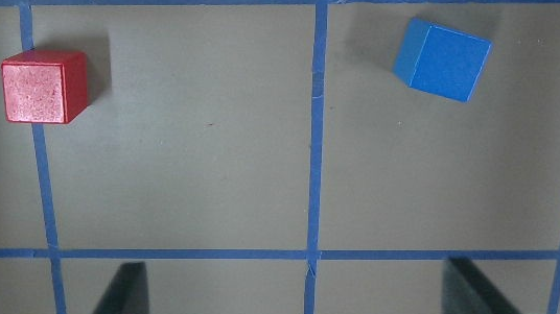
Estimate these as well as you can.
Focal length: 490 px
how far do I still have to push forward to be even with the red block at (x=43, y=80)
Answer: 21.2 cm
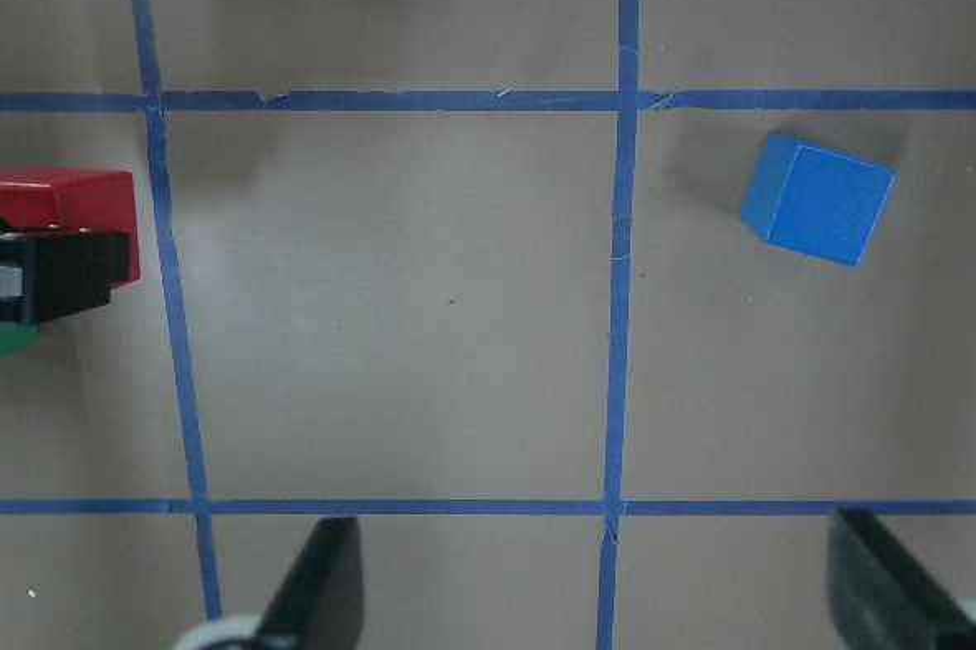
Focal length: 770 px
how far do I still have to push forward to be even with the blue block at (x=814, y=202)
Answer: 20.5 cm
